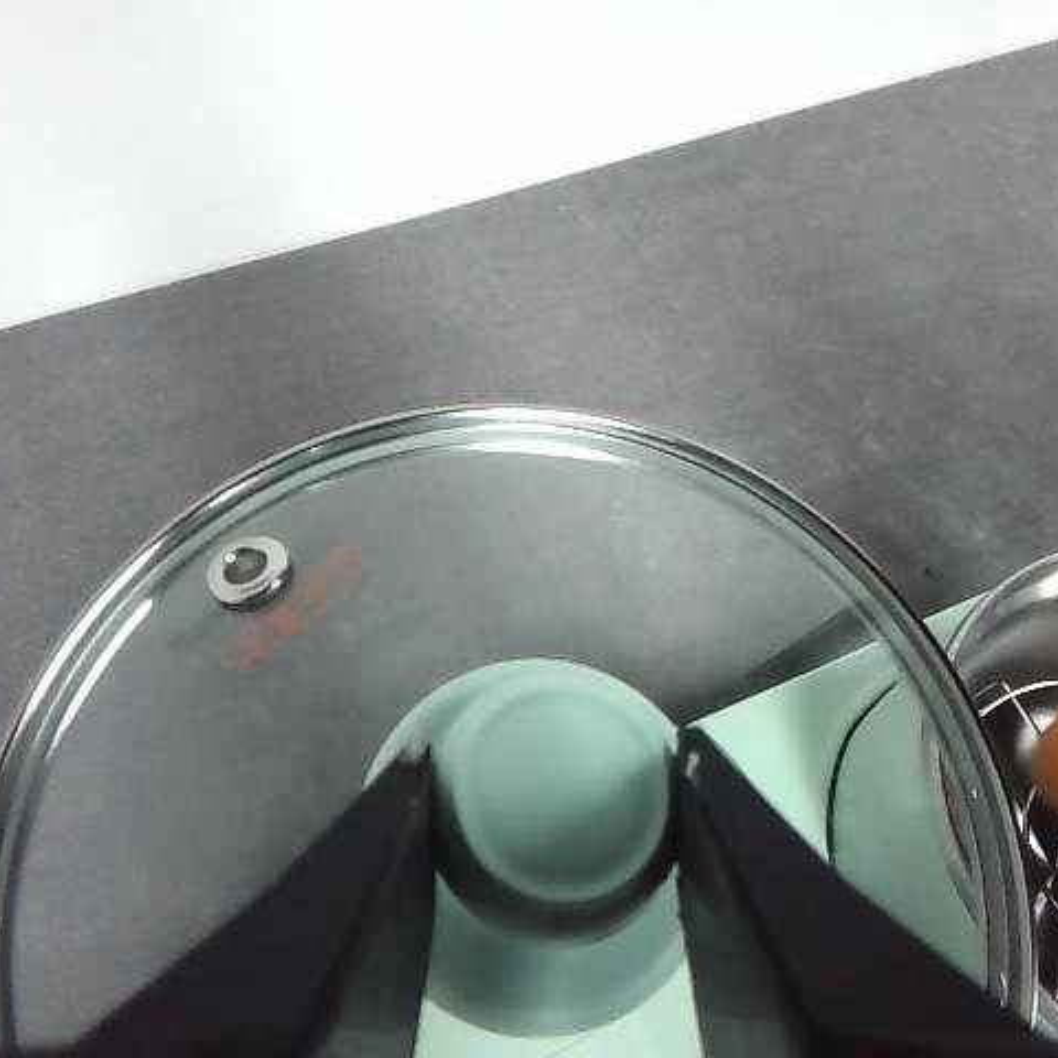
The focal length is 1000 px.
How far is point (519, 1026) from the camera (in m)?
0.115
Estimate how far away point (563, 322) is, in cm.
50.2
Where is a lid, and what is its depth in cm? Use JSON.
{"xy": [521, 611], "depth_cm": 18.1}
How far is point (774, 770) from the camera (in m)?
0.343
